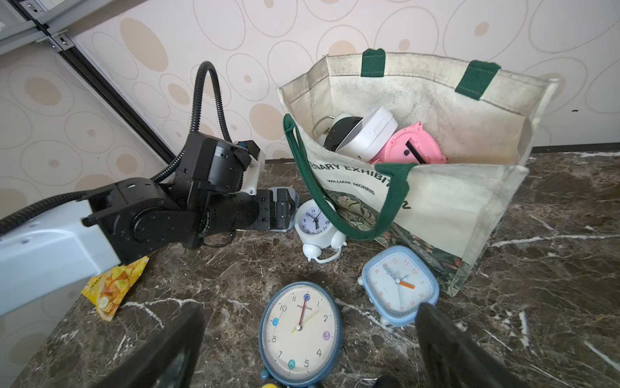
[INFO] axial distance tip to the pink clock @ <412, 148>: 26.5 cm.
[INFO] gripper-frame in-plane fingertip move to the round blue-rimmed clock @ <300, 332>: Left: 1.4 cm and down: 22.2 cm.
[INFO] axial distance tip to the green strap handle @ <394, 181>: 12.0 cm.
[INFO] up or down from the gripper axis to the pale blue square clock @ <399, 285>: Down.
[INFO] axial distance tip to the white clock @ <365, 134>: 25.0 cm.
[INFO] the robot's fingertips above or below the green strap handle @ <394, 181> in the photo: Below.
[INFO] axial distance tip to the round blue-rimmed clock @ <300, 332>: 13.5 cm.
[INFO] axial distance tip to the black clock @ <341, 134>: 34.8 cm.
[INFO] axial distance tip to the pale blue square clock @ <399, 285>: 16.4 cm.
